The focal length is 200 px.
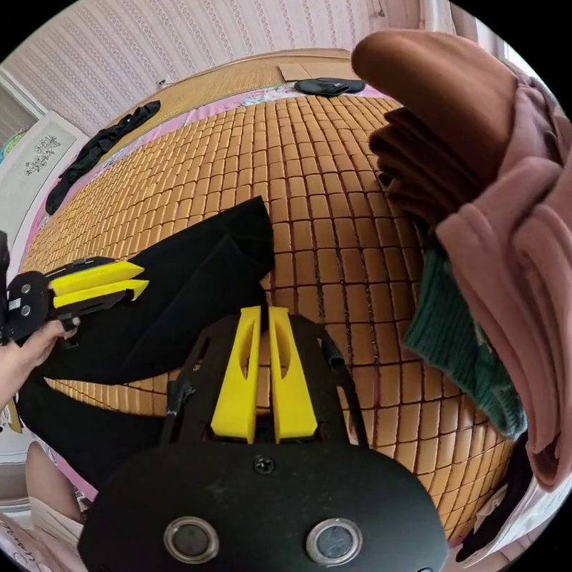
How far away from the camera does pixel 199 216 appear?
10.11 inches

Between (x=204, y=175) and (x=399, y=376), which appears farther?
(x=204, y=175)

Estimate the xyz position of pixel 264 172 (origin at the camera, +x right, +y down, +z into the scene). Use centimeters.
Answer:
(-2.8, -16.7, 26.7)

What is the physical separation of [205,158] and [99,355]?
37.7 centimetres

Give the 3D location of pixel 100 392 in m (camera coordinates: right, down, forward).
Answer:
(-0.279, 0.154, 0.189)

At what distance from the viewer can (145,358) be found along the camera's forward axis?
0.637 feet

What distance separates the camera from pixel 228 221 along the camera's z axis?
0.23 metres

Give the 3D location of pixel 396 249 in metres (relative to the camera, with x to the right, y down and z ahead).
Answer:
(0.120, -0.041, 0.200)

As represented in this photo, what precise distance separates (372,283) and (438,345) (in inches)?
3.39

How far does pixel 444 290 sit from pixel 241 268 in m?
0.20

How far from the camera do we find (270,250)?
21.8 cm

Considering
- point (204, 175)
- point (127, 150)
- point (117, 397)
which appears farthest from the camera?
point (127, 150)

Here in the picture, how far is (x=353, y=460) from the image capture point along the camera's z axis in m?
0.04

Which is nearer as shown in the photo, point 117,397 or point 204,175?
point 117,397

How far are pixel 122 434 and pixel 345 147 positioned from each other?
20.49 inches

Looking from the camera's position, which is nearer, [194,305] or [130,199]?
[194,305]

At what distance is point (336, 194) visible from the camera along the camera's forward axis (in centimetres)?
23.4

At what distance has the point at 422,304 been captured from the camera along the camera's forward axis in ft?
0.49

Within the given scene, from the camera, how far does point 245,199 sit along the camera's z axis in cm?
25.3

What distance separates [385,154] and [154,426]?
0.35 meters

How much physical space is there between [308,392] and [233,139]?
0.42 meters

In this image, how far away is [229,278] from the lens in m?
0.21

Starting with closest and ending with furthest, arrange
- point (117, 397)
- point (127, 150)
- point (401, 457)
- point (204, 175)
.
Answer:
1. point (401, 457)
2. point (117, 397)
3. point (204, 175)
4. point (127, 150)
